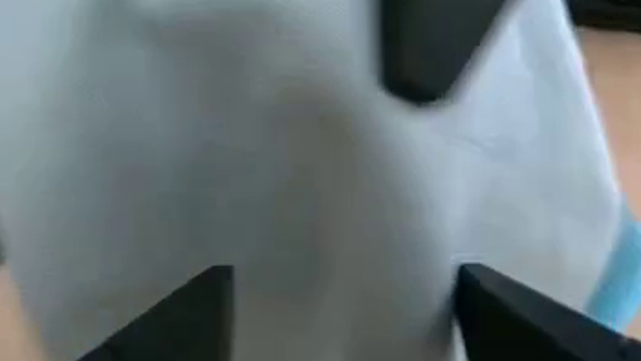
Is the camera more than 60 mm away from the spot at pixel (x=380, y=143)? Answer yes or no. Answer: Yes
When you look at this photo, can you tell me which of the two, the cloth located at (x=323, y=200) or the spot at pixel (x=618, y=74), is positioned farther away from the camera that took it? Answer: Of the cloth located at (x=323, y=200) and the spot at pixel (x=618, y=74), the more remote from the camera is the spot at pixel (x=618, y=74).
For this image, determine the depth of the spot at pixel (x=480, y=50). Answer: In camera coordinates, the spot at pixel (x=480, y=50) has a depth of 87 mm.
